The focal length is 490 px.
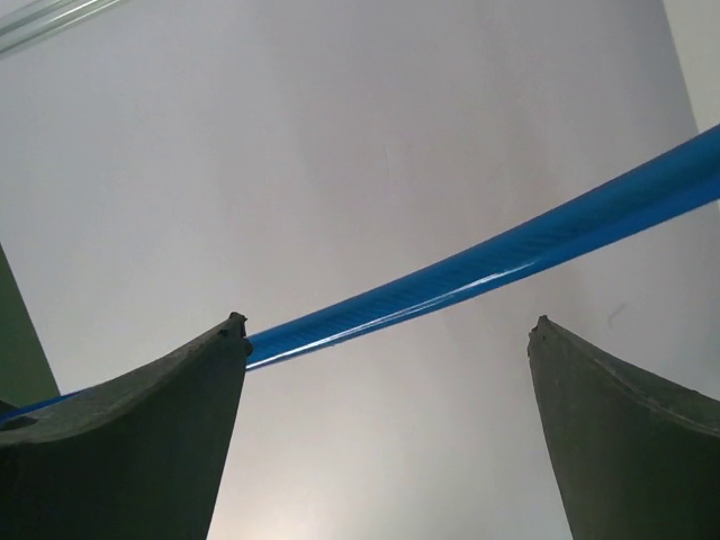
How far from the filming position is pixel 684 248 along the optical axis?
0.55 meters

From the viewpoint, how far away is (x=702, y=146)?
0.07m

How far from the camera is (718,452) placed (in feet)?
0.20

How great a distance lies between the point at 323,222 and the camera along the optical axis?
0.65 meters

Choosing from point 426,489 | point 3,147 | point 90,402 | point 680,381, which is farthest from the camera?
point 3,147

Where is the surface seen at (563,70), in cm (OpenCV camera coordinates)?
(24.2, -23.8, 55.9)

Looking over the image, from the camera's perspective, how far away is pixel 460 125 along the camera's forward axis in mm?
595

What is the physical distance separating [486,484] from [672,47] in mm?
591

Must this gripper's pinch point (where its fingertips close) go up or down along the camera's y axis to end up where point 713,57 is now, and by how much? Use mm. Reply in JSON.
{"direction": "up", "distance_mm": 209}

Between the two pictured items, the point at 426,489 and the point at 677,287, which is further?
the point at 426,489

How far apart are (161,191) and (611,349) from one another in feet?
2.09

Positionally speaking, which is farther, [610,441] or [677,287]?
[677,287]

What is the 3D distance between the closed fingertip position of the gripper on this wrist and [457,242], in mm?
484

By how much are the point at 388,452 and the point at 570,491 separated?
0.60 meters

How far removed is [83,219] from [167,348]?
0.724 ft

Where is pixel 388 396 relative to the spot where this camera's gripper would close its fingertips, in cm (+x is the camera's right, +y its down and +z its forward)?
(3.1, 15.7, 51.6)

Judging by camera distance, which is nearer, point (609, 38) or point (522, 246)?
point (522, 246)

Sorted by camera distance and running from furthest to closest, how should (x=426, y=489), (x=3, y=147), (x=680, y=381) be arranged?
(x=3, y=147) > (x=426, y=489) > (x=680, y=381)

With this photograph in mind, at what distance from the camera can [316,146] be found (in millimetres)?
638

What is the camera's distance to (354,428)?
2.238 feet

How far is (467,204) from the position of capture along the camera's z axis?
1.990 feet

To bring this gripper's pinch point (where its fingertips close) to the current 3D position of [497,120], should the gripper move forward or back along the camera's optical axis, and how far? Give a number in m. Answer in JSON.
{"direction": "forward", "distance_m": 0.435}

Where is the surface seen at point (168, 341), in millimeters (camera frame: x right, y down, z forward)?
(-278, 104, 726)

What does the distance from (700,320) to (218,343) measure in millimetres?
630

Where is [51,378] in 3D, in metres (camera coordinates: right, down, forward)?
(-0.512, 0.181, 0.837)

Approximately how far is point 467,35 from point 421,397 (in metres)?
0.47

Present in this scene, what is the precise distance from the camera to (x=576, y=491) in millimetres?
107
